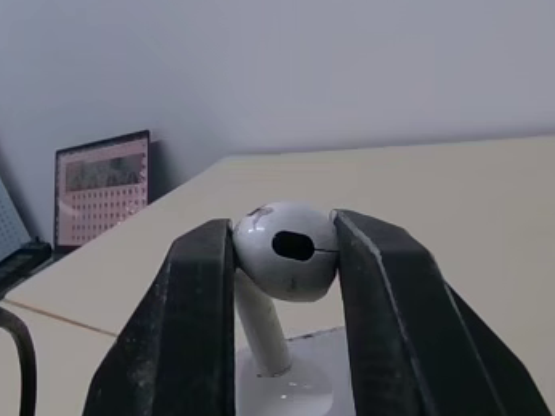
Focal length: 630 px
Prompt: From the camera's viewpoint, is pixel <320, 397> closer in than pixel <103, 371>?
Response: no

Prompt: From the camera's viewpoint, is pixel <255, 354> closer in than pixel <534, 394>?
Response: no

Prompt: From the camera's viewpoint, is pixel <405, 252> closer in than pixel <141, 142>?
Response: yes

Prompt: For this image, determine the depth of pixel <161, 124>.
Response: approximately 96.8 centimetres

Prompt: Now find how far pixel <141, 142> is from pixel <255, 354>.
Response: approximately 92.4 centimetres

Prompt: Give an estimate of the distance between pixel <103, 371> and pixel <405, 252>.
Response: approximately 3.9 centimetres

